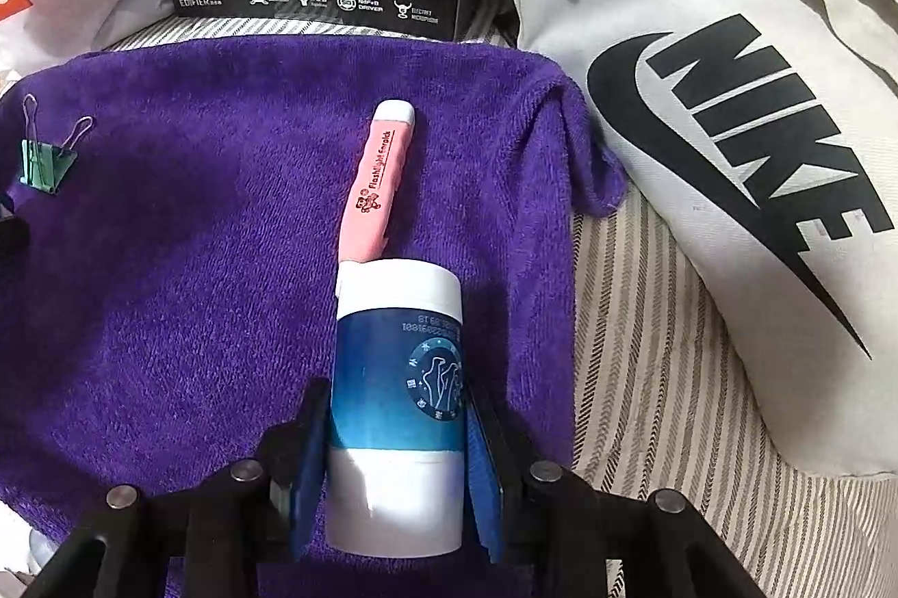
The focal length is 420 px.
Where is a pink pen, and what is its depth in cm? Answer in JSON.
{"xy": [376, 181], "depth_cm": 14.8}
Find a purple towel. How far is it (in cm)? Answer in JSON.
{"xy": [182, 297], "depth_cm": 14.3}
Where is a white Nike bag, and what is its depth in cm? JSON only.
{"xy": [729, 126], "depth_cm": 9.6}
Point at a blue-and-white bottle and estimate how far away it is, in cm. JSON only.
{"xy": [398, 407], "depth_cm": 9.5}
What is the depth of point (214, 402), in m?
0.128
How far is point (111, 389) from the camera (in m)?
0.128
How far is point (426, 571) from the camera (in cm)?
10.1
